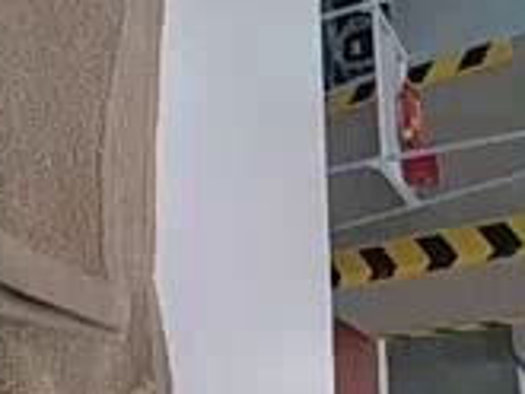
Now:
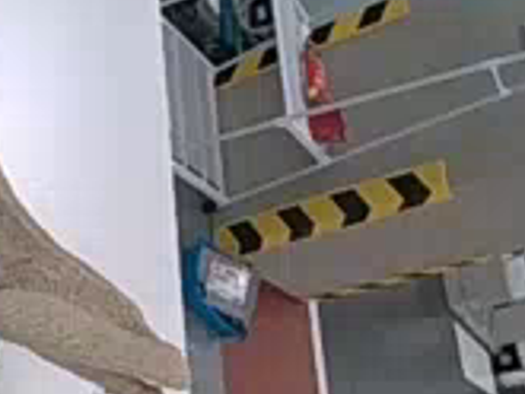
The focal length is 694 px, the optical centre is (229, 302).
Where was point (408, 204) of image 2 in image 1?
[498, 255]
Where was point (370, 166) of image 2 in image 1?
[461, 213]
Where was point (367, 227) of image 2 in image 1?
[451, 273]
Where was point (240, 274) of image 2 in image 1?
hidden
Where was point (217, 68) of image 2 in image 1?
hidden
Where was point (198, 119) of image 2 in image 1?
hidden
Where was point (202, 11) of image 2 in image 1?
hidden
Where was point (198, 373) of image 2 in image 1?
out of view
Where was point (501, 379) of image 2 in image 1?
out of view
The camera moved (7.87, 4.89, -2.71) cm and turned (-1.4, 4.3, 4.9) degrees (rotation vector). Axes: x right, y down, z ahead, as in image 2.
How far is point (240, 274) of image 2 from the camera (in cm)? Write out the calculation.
In image 1: hidden, so can't triangulate
Depth by eye ≈ 221.4 cm
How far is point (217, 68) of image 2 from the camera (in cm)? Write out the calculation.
In image 1: hidden, so can't triangulate
Depth by eye ≈ 251.1 cm
